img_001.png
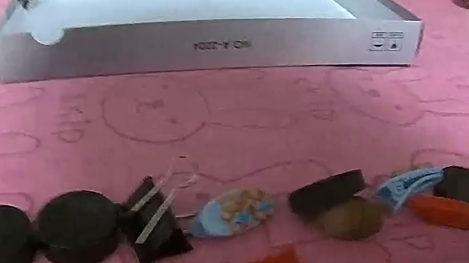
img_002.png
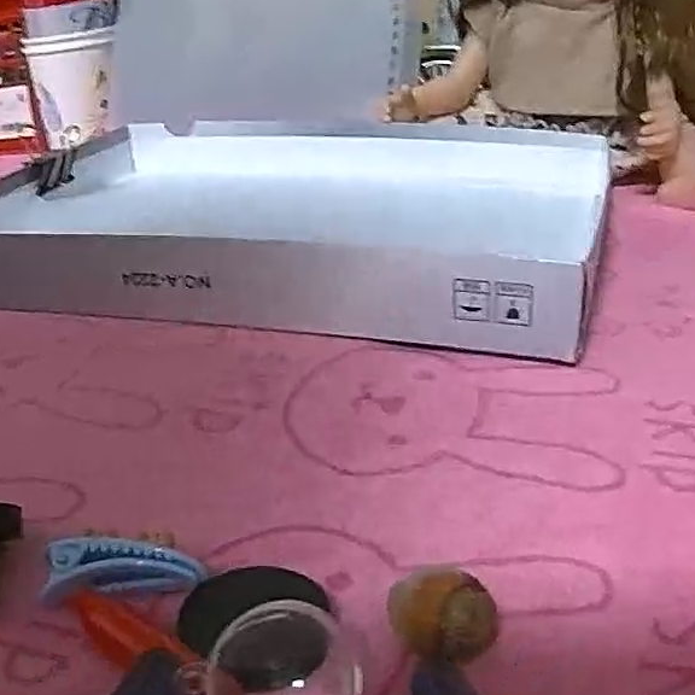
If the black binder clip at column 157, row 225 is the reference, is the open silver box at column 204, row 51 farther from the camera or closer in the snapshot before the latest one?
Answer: farther
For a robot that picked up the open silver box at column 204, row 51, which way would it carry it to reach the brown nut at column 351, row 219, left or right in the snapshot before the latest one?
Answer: right
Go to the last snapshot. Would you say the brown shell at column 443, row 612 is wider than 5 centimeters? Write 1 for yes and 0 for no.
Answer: 0
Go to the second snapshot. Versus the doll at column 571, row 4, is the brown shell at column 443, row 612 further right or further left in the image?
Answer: left
